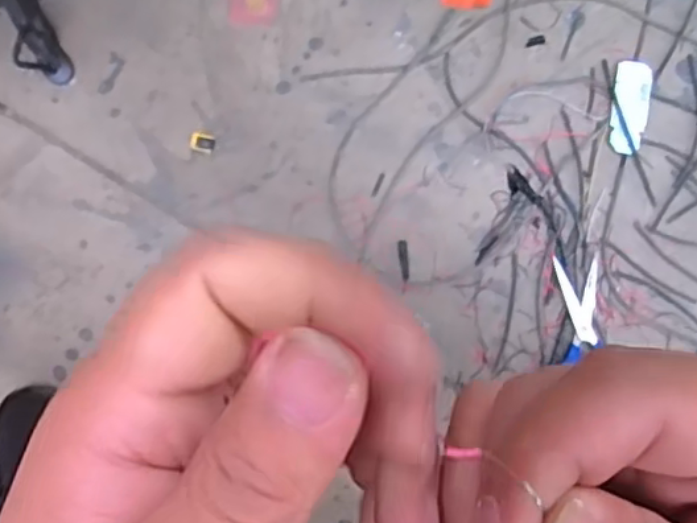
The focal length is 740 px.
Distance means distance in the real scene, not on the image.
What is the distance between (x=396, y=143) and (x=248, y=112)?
0.147m

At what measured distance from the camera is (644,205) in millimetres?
727

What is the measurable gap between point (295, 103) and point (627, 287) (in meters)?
0.378

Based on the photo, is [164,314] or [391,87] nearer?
[164,314]

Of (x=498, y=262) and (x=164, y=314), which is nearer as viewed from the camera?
(x=164, y=314)

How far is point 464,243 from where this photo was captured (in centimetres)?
72.9

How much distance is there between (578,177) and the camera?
0.726 metres

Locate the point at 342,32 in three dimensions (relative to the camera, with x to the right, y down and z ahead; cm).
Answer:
(-0.5, -22.5, 74.3)

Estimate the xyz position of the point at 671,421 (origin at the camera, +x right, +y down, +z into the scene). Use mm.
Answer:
(58, 29, 129)

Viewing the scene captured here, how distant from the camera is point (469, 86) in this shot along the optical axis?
29.02 inches

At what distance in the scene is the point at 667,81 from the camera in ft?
2.387

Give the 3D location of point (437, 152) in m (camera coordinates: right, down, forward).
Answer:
(0.089, -0.108, 0.738)

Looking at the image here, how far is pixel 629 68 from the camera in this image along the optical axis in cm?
72.8

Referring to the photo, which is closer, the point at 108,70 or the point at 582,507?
the point at 582,507

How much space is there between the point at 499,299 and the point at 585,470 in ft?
2.000

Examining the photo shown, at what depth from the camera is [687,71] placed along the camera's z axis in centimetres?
73.1

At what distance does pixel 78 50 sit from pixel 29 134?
9.3cm

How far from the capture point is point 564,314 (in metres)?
0.717

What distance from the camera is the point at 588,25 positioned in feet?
2.411

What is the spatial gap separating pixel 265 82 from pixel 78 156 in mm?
193

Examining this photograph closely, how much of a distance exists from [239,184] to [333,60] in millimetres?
153
